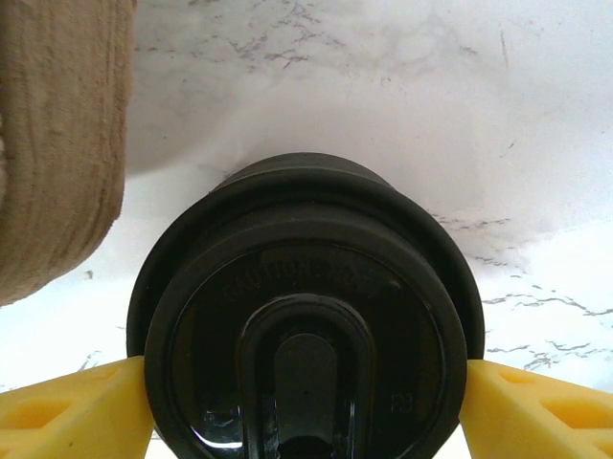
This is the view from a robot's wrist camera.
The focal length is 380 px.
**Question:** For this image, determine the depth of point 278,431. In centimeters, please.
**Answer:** Somewhere near 8.1 centimeters.

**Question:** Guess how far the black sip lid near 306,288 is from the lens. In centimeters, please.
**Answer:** Its depth is about 7.7 centimeters.

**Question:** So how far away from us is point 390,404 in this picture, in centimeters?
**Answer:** It's roughly 8.3 centimeters from the lens.

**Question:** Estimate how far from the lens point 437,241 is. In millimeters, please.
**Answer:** About 90 millimeters from the camera.

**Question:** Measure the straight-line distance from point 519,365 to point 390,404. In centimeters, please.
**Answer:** Roughly 9.2 centimeters.

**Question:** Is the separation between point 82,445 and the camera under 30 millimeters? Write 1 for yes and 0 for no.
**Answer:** 0

